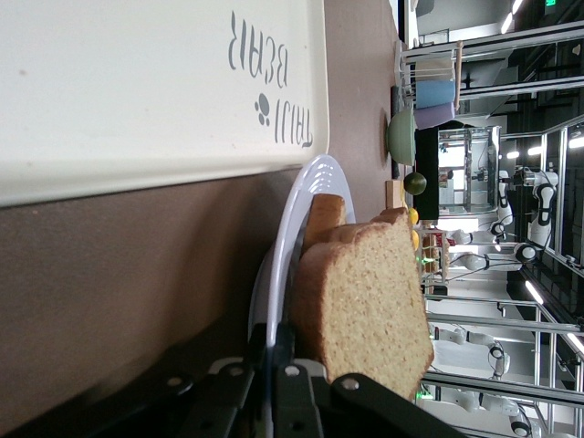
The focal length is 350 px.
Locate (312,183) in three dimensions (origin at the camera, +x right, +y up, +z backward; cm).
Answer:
(1.0, 2.2, -20.3)

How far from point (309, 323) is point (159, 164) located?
8.5cm

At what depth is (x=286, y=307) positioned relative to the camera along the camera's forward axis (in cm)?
15.6

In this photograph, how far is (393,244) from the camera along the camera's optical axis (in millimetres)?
208

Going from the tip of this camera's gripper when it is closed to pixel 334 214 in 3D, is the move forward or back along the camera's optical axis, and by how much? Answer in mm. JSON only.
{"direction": "forward", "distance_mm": 24}

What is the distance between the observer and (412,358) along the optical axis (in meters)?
0.209

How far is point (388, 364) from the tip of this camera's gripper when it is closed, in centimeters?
6.3

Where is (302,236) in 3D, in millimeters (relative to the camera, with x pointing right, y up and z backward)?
(4, -7, -183)

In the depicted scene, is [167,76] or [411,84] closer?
[167,76]

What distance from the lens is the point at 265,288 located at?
0.182 meters

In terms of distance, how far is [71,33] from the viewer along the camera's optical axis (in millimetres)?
99

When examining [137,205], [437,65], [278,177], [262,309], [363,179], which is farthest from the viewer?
[437,65]

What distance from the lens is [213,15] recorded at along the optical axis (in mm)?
164

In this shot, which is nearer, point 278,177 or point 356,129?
point 278,177

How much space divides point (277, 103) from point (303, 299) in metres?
0.141

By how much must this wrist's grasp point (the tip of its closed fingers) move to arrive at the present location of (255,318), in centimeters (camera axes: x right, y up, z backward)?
(-0.9, 1.4, -1.6)

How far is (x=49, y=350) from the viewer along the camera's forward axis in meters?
0.094

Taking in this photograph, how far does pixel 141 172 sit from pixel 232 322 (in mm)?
92

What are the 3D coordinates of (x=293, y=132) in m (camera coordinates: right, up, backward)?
(-0.001, 0.066, -0.259)

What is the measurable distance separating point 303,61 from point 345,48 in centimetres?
17.6

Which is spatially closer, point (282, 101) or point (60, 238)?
point (60, 238)

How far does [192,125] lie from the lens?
0.490ft

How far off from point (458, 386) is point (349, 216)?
3.863 feet

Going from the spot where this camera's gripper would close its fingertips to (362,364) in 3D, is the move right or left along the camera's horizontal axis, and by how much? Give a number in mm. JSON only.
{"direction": "right", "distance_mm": 42}

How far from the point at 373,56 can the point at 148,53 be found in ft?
1.947

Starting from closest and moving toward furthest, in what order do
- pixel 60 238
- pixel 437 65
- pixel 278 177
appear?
1. pixel 60 238
2. pixel 278 177
3. pixel 437 65

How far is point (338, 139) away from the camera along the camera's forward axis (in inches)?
15.66
